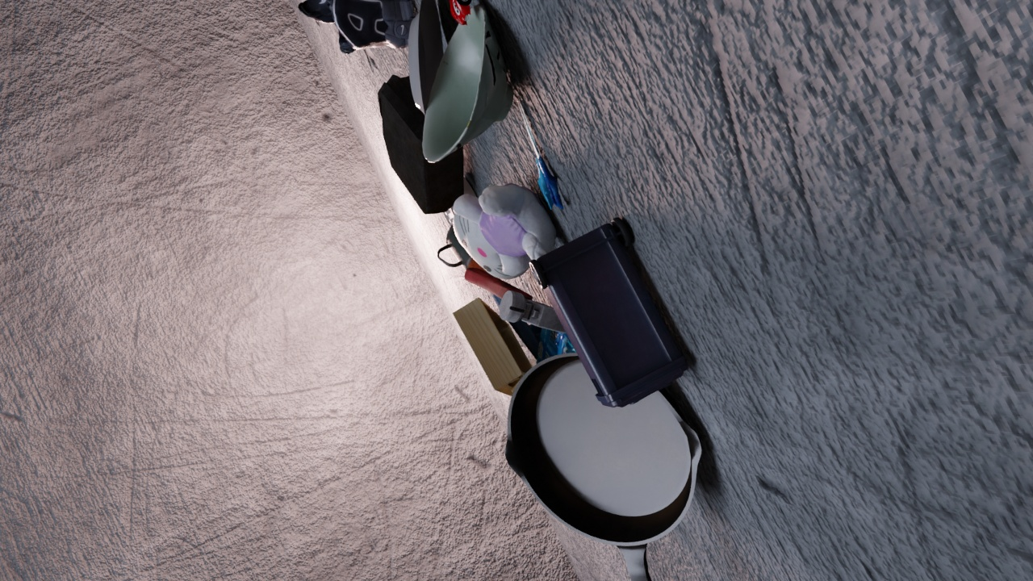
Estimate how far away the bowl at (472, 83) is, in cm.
80.2
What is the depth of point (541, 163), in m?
0.807
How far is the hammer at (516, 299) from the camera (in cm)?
102.7
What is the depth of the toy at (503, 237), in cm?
97.1
